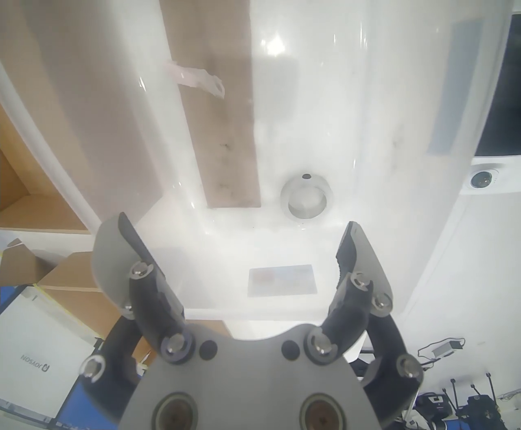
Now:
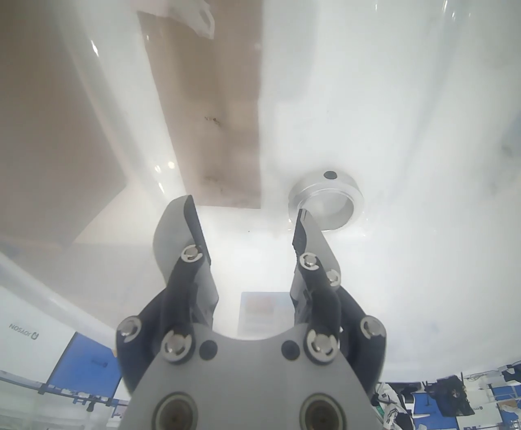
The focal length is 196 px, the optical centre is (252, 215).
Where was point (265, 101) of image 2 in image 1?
[258, 131]
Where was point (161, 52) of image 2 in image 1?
[192, 107]
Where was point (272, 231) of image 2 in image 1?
[271, 225]
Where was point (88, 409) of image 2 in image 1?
out of view
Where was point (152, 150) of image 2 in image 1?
[183, 168]
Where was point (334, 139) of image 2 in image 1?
[305, 152]
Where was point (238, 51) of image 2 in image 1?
[239, 104]
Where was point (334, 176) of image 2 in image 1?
[309, 177]
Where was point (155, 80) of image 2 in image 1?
[188, 123]
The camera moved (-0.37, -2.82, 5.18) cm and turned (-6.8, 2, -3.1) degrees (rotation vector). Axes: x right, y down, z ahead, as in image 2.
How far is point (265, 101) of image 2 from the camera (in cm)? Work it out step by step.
Match in image 1: (258, 131)
Lens distortion: small
With the camera's turn undone = (258, 131) rotated by (6.8, -2, 3.1) degrees = (257, 102)
Shift in x = 257 - 265 = -8 px, too small to triangulate
Depth: about 10.4 cm
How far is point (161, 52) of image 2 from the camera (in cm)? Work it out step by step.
Match in image 1: (192, 107)
Lens distortion: too large to triangulate
Depth: about 9.4 cm
